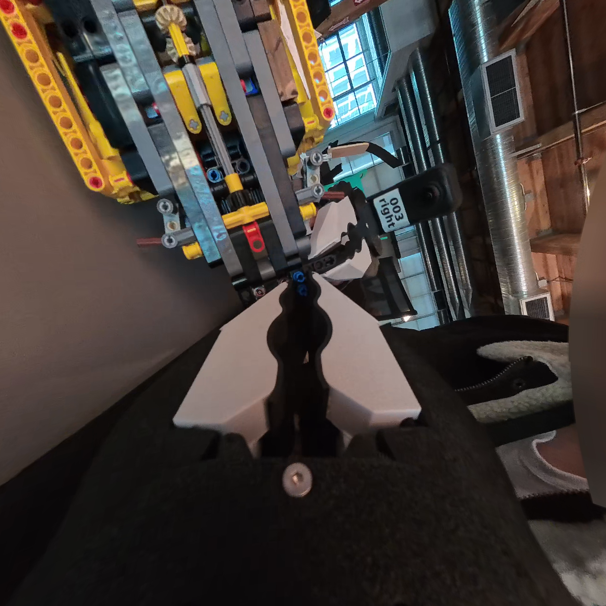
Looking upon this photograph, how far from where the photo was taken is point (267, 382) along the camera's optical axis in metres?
0.074

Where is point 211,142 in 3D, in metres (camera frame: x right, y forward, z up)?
(-0.040, 0.113, 0.071)

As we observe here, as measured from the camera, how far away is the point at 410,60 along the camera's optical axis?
15.132 feet

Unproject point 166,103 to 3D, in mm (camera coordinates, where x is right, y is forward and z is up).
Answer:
(-56, 104, 81)

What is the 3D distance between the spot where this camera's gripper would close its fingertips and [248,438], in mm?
99

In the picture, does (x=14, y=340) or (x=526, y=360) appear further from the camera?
(x=526, y=360)

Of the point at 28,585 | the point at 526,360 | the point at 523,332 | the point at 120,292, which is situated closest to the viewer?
the point at 28,585

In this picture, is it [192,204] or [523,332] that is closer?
[192,204]

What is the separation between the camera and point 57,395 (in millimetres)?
92

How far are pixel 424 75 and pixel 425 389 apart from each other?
247.04 inches

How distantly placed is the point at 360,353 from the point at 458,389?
0.786 ft

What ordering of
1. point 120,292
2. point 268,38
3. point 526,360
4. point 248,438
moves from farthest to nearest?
point 526,360
point 120,292
point 268,38
point 248,438

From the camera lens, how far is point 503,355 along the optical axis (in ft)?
0.876

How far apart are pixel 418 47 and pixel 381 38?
69.5 centimetres

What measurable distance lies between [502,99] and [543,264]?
2316mm

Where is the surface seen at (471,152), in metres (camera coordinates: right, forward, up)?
(2.863, 4.314, 2.558)

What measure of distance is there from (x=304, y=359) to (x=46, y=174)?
10.66 inches

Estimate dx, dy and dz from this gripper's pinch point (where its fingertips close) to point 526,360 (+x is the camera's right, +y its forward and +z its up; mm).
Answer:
(211, 88, -69)

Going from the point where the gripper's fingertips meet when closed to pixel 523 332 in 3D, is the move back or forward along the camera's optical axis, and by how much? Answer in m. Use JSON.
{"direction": "forward", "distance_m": 0.143}

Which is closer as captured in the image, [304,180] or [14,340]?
[14,340]

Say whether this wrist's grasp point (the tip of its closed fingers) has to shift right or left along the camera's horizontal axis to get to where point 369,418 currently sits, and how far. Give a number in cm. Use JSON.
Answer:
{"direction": "right", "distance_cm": 1.7}

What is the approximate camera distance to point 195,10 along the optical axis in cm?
10.0

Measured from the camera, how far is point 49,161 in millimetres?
114

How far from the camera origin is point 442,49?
13.504 ft

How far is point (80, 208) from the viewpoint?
12.2 centimetres

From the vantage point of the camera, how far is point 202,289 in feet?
0.635

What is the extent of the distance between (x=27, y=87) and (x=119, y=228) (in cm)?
6.6
